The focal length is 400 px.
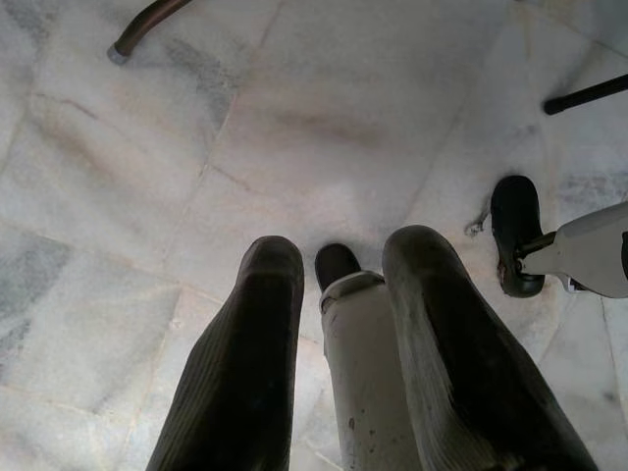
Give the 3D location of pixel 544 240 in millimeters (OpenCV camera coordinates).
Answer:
(314, 7, 546)

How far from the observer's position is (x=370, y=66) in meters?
0.61

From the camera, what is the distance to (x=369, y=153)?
624mm

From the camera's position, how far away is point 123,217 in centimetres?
61.7

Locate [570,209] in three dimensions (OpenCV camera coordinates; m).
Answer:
(0.418, -0.044, 0.650)

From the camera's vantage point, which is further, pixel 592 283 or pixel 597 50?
pixel 597 50

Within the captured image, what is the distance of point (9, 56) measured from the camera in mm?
596

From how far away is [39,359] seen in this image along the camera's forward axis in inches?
24.73

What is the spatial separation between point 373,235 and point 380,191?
0.232ft

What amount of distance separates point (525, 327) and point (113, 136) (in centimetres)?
73.3

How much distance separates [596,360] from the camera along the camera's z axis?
677 mm

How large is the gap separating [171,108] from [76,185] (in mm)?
191

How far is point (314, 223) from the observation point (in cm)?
62.8

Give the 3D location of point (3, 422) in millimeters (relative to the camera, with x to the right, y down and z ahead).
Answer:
(-502, 298, 632)

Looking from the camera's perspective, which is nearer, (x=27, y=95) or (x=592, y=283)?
(x=592, y=283)

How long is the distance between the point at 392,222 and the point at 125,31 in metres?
0.50

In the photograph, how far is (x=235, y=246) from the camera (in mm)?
625

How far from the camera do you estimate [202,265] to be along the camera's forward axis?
2.054ft

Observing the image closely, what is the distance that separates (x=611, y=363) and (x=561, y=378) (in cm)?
9.3

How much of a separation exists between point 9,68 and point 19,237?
0.26 m
